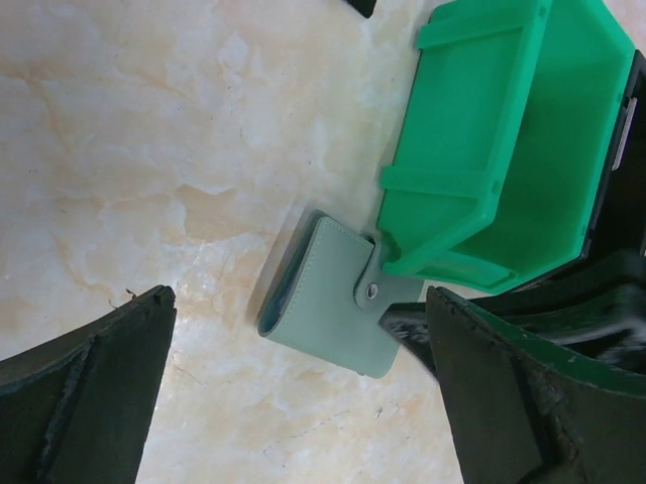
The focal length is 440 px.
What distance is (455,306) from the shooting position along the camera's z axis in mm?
127

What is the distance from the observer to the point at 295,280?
24.0cm

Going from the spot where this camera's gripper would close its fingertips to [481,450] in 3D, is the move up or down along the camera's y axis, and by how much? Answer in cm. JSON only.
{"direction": "down", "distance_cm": 3.1}

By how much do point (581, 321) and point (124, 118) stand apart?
8.10 inches

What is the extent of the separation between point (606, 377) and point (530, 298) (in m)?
0.14

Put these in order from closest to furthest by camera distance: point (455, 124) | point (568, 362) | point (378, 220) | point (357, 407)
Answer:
1. point (568, 362)
2. point (455, 124)
3. point (378, 220)
4. point (357, 407)

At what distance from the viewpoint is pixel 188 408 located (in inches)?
8.89

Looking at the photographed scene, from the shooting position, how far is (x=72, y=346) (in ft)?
0.29

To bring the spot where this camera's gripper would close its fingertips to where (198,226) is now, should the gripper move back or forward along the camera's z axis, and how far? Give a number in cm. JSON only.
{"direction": "forward", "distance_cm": 6.3}

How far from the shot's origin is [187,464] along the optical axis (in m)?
0.23

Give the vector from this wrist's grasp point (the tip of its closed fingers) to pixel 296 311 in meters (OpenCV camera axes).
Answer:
(-0.007, 0.019, 0.092)

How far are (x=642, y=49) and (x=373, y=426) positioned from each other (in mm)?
489

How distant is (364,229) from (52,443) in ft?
0.73

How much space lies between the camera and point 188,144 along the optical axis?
202 mm

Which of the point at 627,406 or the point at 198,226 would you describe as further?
the point at 198,226

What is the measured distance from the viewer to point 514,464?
91mm

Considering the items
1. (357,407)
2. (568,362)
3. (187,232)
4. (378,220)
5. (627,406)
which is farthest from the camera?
(357,407)

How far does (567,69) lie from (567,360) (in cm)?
28.5

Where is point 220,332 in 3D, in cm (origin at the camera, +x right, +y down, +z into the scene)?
(-5.5, 4.8, 23.0)

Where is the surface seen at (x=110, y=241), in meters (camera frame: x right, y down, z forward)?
(-0.094, 0.000, 0.188)

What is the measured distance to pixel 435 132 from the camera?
25.6 centimetres

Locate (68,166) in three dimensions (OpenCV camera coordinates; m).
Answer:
(-0.105, -0.031, 0.173)

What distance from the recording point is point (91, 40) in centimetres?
17.0

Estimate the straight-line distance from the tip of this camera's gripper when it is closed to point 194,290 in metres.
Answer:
0.09

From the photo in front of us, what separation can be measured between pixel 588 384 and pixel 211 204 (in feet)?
0.58

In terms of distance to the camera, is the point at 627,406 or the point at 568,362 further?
the point at 568,362

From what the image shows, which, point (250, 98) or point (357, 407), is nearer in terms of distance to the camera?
point (250, 98)
